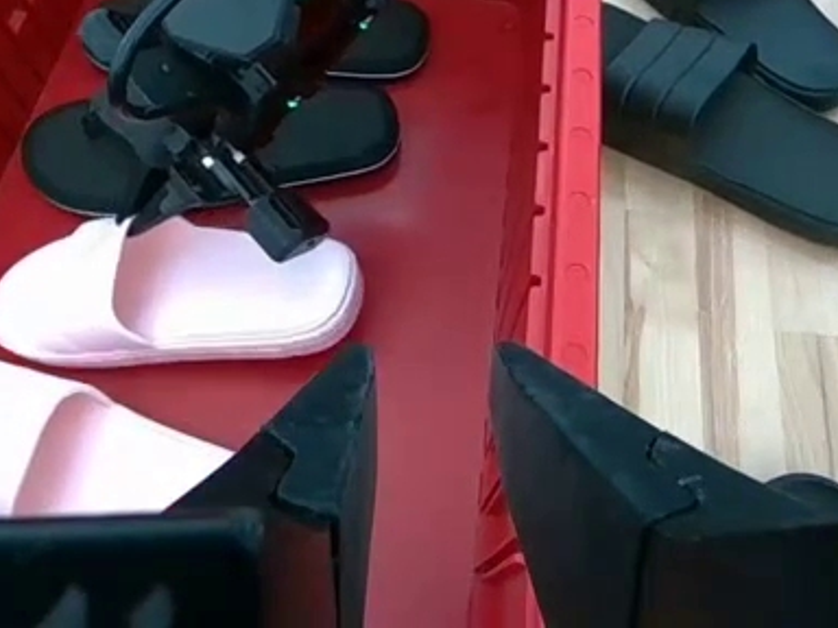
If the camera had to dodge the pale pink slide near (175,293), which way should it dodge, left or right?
Right
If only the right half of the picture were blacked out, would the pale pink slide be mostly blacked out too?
No
